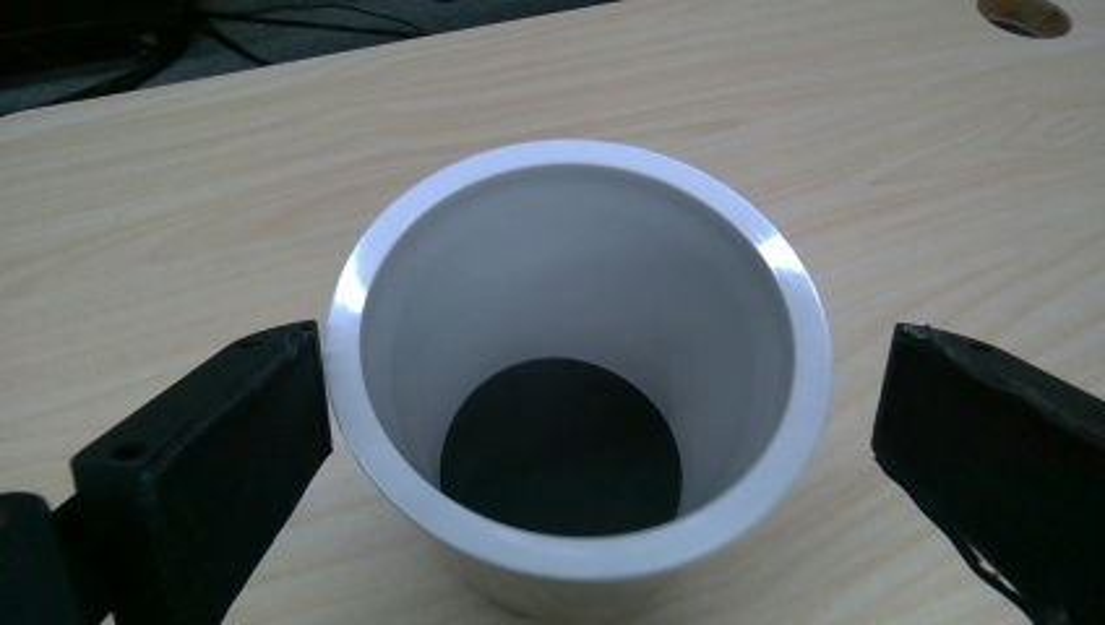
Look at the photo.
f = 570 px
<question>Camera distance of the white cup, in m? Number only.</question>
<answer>0.135</answer>
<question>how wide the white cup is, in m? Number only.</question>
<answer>0.087</answer>
